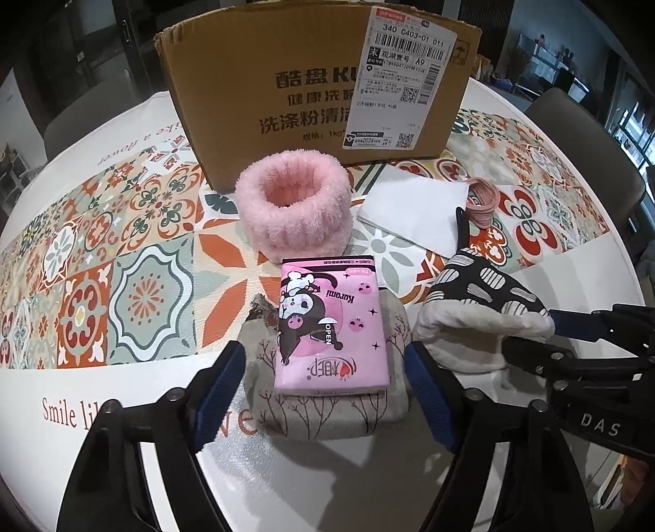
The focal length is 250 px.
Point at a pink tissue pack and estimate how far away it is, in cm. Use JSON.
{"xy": [330, 333], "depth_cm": 11.1}
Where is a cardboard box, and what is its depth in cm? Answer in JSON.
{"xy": [240, 69], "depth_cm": 10.6}
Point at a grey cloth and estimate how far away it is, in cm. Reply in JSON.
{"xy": [287, 416], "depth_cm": 10.4}
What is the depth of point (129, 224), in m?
0.189
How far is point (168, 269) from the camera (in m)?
0.166
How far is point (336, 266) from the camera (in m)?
0.130
